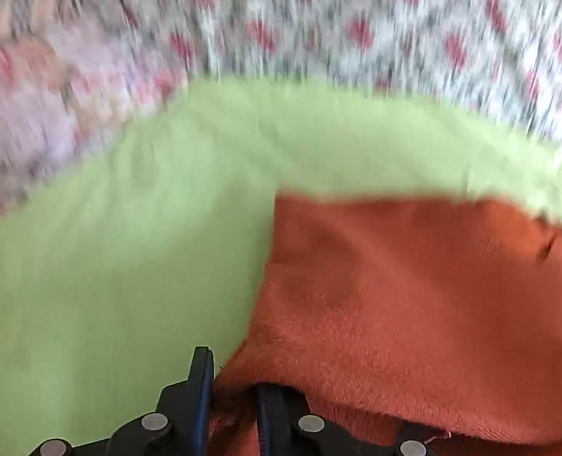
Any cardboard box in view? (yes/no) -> No.
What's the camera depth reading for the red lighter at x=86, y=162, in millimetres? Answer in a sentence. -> I can't answer that: there isn't a red lighter in the photo.
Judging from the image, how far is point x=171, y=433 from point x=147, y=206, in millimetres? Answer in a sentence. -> Between point x=171, y=433 and point x=147, y=206, the distance is 272mm.
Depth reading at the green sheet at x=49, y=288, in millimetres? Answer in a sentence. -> The green sheet at x=49, y=288 has a depth from the camera of 222mm.
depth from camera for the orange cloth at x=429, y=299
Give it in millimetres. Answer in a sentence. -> From the lens, the orange cloth at x=429, y=299 is about 182mm away.
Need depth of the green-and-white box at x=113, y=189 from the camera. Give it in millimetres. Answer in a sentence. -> I can't find the green-and-white box in this picture.
